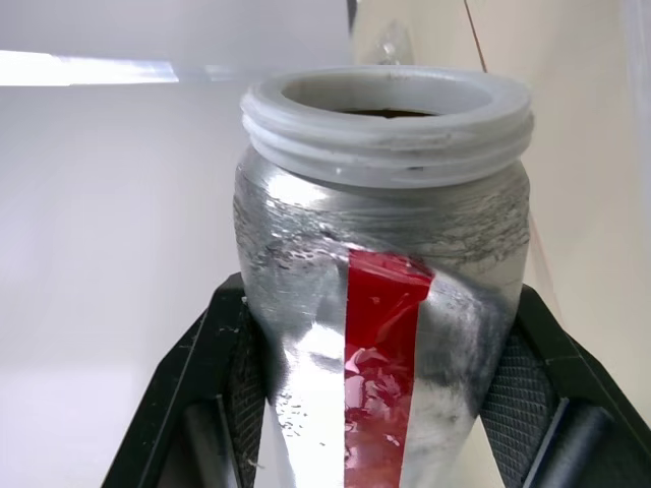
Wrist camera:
Input: How far into the scene is the spot at pixel (323, 378), counting from the camera?
[1] 3.6 centimetres
[2] 1.1 centimetres
[3] 6.6 centimetres
[4] 2.0 centimetres
Output: [3]
Input: How far into the scene is the spot at pixel (160, 374), counting from the camera?
[1] 10.8 centimetres
[2] 6.1 centimetres
Output: [2]
Input: How far into the scene is the spot at pixel (238, 455), counting from the camera?
[1] 60.5 centimetres
[2] 6.7 centimetres
[3] 13.9 centimetres
[4] 29.0 centimetres
Output: [2]
